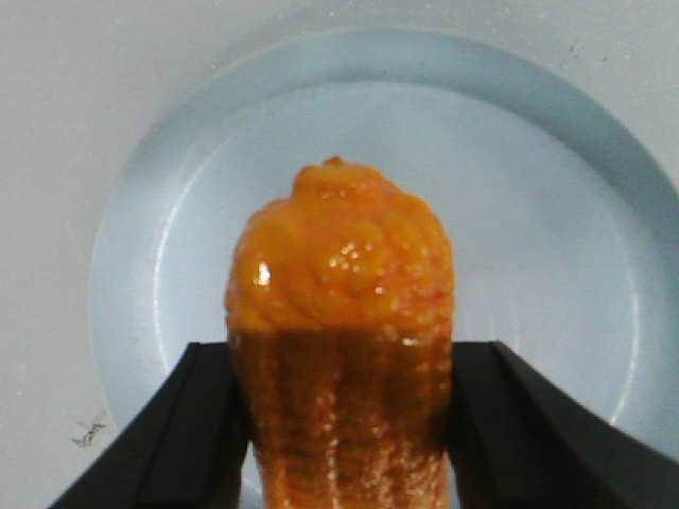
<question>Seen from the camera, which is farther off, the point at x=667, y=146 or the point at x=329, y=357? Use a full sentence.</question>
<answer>Given the point at x=667, y=146 and the point at x=329, y=357, the farther one from the lens is the point at x=667, y=146.</answer>
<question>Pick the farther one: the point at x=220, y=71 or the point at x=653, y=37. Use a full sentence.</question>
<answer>Comparing the point at x=653, y=37 and the point at x=220, y=71, the more distant object is the point at x=220, y=71.</answer>
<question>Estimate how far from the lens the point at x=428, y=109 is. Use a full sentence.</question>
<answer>The point at x=428, y=109 lies at roughly 0.152 metres from the camera.</answer>
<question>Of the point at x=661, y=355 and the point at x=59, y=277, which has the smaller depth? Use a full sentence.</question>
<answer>The point at x=661, y=355 and the point at x=59, y=277 differ in depth, and the closer of them is the point at x=661, y=355.</answer>
